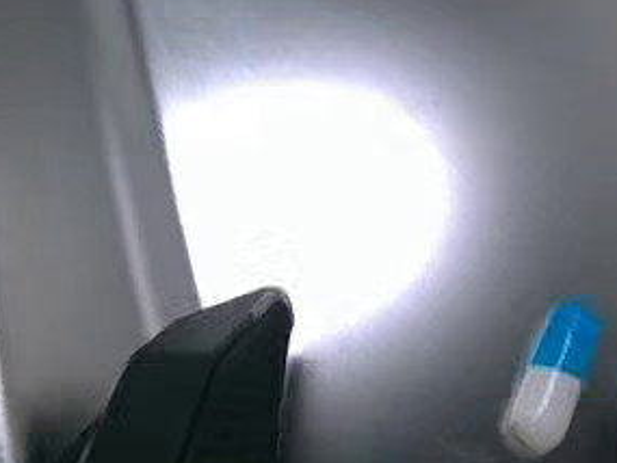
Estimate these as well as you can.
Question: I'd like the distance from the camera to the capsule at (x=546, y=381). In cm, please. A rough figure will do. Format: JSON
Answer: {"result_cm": 11}

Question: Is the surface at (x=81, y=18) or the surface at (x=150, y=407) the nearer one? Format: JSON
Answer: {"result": "surface at (x=150, y=407)"}

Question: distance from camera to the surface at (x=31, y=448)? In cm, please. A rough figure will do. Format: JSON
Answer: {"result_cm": 9}

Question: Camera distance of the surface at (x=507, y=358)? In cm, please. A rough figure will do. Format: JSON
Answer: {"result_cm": 11}

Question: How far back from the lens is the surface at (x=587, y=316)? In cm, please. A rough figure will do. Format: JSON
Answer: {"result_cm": 11}

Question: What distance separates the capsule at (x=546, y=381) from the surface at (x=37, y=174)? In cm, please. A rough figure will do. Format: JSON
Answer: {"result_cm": 7}

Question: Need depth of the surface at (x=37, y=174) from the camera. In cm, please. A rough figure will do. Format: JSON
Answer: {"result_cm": 12}

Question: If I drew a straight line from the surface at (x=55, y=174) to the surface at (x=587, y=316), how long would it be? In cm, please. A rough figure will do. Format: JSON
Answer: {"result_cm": 8}

